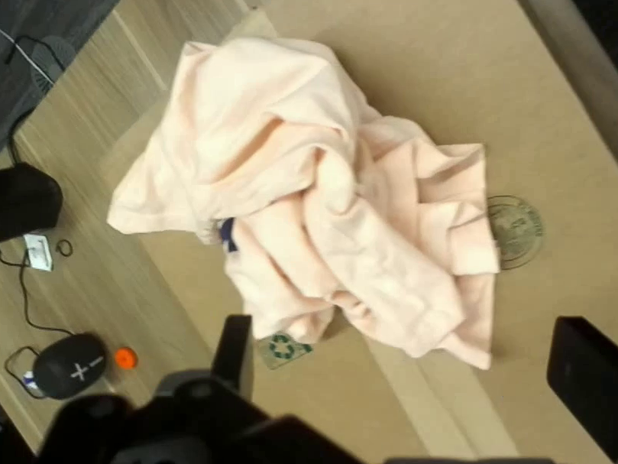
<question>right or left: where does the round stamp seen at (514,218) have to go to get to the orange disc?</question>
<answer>Left</answer>
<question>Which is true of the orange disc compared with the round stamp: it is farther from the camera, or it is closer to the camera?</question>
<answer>Farther</answer>
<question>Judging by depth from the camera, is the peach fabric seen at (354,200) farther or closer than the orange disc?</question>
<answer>Closer</answer>
